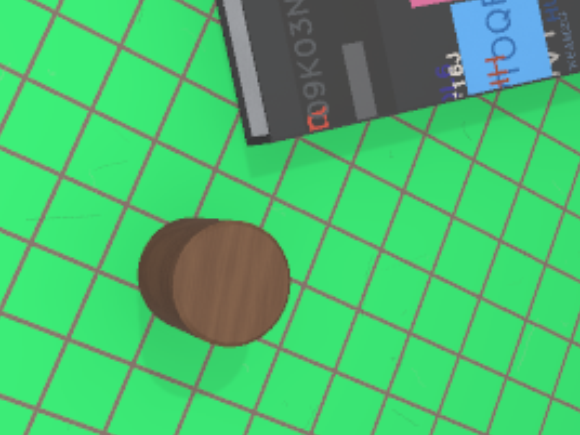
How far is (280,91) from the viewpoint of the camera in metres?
0.262

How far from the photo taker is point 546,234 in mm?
325

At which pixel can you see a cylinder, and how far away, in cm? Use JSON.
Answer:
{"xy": [215, 280], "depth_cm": 23.8}

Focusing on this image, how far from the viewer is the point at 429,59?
0.282 metres

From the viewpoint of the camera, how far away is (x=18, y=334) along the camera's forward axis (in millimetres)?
254
